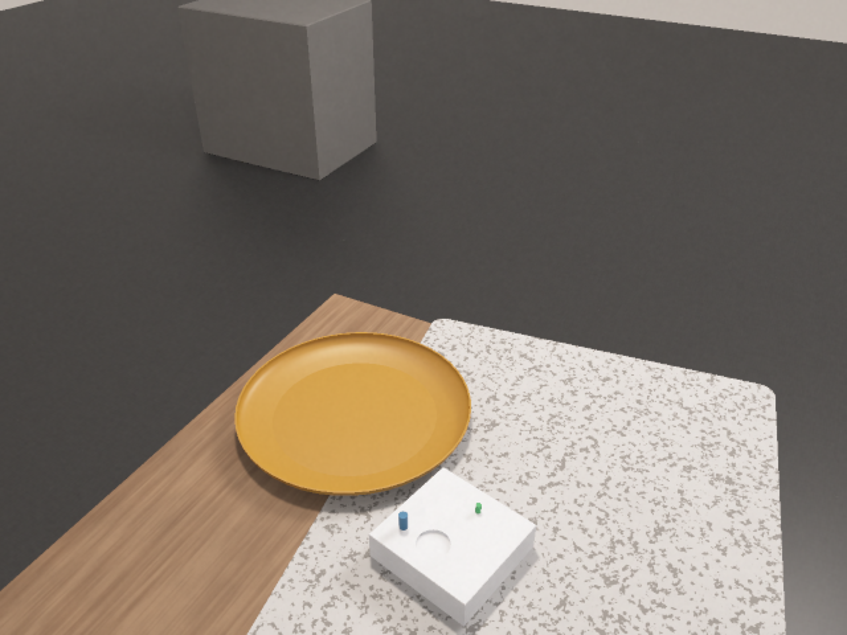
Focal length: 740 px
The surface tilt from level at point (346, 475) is 6°.
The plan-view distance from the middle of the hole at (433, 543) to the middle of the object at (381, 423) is 8 in.
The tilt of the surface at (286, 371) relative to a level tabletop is 19°.
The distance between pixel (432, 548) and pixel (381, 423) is 7 in.
